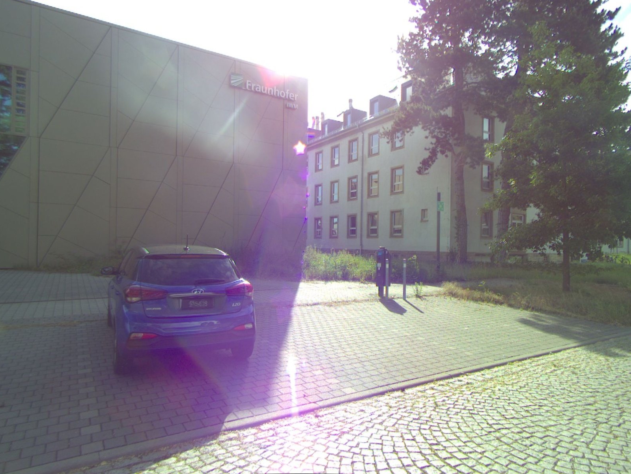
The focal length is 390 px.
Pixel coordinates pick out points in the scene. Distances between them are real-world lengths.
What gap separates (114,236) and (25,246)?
10.1 ft

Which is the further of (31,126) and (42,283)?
(31,126)

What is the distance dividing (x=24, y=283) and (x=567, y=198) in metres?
15.2

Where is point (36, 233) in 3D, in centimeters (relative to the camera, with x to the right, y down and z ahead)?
(-1082, -14, 1472)

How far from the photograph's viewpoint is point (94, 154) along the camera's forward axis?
51.9 feet

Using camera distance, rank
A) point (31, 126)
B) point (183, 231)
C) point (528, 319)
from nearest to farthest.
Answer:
point (528, 319) < point (31, 126) < point (183, 231)

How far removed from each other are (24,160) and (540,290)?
18.7 m

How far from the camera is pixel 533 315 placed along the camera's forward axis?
8.90m

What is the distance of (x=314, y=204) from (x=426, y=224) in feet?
51.4

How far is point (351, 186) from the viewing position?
138 ft

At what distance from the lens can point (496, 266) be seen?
63.9 ft

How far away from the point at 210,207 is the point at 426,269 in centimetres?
1023

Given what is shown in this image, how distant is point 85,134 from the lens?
15608 mm

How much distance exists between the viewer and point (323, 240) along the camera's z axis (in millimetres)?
40735

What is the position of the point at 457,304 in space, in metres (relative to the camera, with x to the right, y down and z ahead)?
(3.62, 1.66, 10.02)

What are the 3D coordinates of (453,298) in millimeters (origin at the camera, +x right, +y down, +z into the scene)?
(3857, 1660, 10991)

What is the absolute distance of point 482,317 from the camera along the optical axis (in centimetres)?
840

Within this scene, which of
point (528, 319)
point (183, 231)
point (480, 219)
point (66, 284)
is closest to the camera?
point (528, 319)

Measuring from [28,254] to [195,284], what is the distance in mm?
13885

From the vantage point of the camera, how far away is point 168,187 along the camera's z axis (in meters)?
17.4

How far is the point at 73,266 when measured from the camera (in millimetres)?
13677

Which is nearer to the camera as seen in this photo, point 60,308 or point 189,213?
point 60,308

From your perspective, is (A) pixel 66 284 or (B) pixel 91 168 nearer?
(A) pixel 66 284
